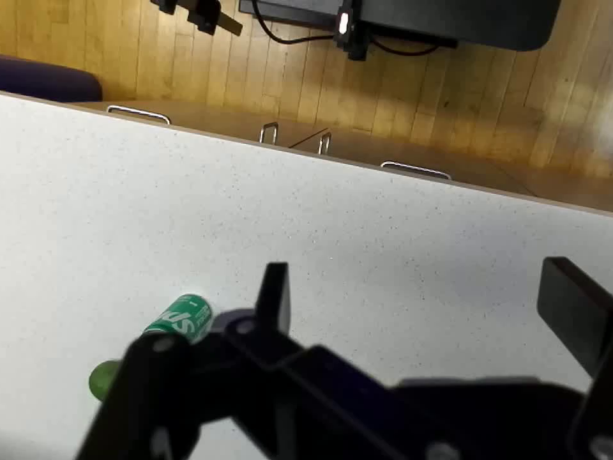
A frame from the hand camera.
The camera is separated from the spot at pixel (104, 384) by 67.7 cm.
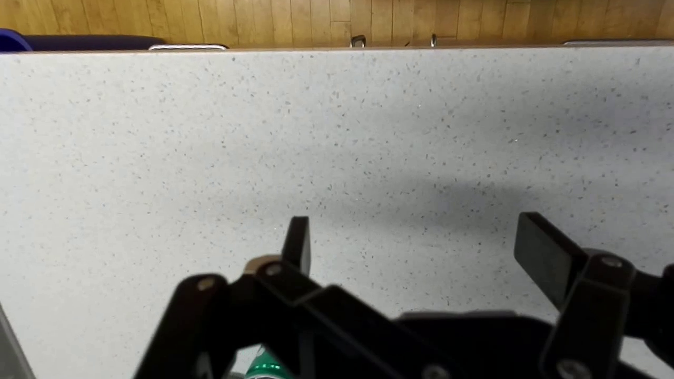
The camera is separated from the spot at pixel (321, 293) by 9.6 cm.
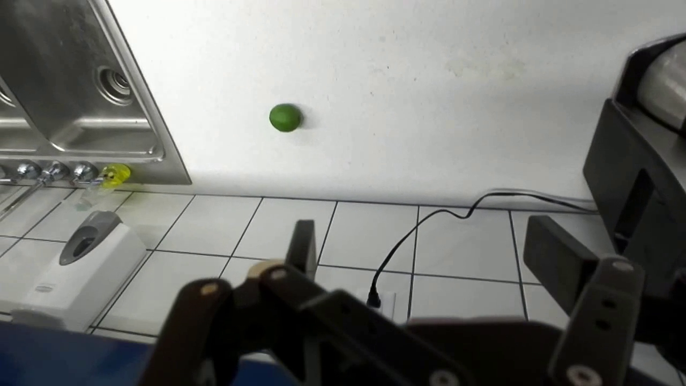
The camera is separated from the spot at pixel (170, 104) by 90.2 cm.
